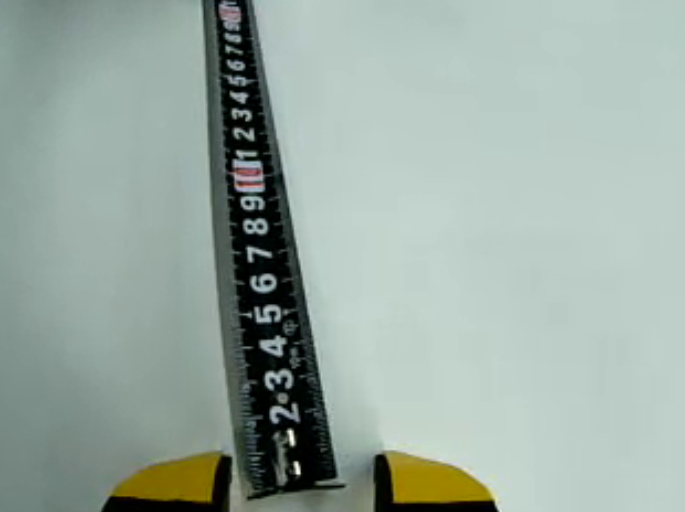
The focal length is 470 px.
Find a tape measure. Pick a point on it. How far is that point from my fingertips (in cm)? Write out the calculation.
Where the fingertips would meet: pixel (318, 437), depth ≈ 12.5 cm
Tape measure: pixel (270, 363), depth ≈ 13.7 cm
Ahead = object depth − fingertip depth = 13.7 − 12.5 = 1.2 cm
Right of the fingertips ≈ -1.4 cm
Down from the fingertips ≈ -2.0 cm
Total distance = √(ahead² + right² + down²) = √(1.2² + (-1.4)² + (-2.0)²) = 2.7 cm
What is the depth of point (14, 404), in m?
0.13
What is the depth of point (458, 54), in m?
0.21
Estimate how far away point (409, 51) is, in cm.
20.8
